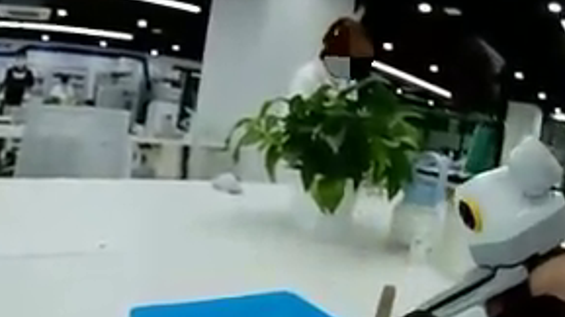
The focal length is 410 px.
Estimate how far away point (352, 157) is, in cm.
74.7
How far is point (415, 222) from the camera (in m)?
0.786
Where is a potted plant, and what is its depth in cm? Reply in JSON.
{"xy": [350, 139], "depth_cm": 73.9}
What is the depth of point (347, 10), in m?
3.205
